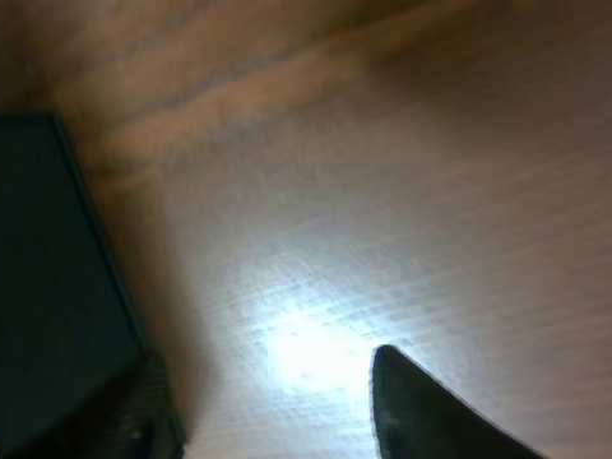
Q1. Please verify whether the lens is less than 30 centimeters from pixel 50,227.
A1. yes

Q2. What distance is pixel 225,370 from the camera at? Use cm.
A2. 19.3 centimeters

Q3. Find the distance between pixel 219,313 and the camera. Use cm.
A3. 18.4 centimeters

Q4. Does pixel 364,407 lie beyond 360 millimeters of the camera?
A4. no

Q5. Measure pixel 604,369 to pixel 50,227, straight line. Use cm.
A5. 21.5 centimeters

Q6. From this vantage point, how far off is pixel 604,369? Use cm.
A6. 16.1 centimeters

